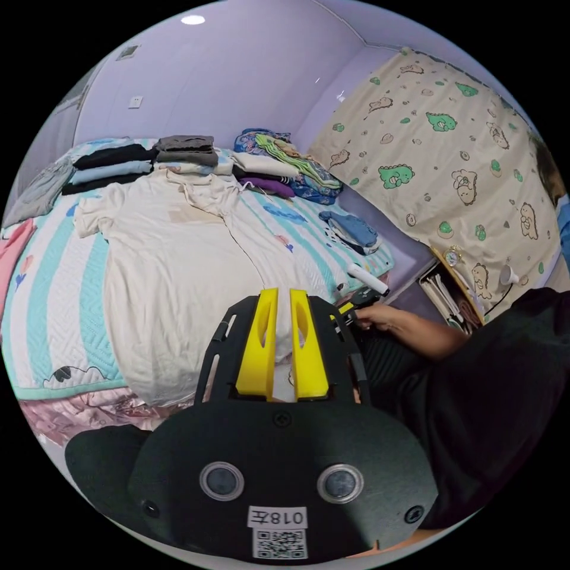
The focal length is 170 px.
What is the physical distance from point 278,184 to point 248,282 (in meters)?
0.727

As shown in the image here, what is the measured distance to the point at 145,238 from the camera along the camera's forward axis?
0.266m

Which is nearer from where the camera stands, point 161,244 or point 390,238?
point 161,244

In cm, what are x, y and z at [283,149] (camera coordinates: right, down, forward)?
(-2.5, -113.8, 106.8)

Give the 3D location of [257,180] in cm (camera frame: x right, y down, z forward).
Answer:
(-14.3, -55.0, 72.4)

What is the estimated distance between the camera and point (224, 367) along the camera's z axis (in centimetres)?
6.9

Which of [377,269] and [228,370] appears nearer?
[228,370]

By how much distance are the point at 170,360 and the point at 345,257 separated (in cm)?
70.3

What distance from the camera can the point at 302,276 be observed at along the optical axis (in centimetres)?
45.3

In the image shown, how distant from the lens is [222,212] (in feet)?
1.529

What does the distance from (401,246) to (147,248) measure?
136.5 centimetres

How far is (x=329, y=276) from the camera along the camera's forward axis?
0.543m

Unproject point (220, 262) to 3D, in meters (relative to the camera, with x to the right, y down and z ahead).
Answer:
(-0.138, -0.058, 0.331)

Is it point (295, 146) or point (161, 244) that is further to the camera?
point (295, 146)

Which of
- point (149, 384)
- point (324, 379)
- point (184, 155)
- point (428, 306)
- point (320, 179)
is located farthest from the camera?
point (320, 179)

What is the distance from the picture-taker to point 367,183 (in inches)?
38.62

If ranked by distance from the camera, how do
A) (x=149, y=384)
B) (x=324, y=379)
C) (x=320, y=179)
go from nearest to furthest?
(x=324, y=379)
(x=149, y=384)
(x=320, y=179)

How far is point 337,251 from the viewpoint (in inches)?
27.42

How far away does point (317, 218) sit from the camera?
921 millimetres

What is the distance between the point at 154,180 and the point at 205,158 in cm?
22.7

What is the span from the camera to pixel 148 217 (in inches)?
12.29

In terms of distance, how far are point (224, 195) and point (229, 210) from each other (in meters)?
0.114

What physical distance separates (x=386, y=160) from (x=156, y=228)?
1368 millimetres
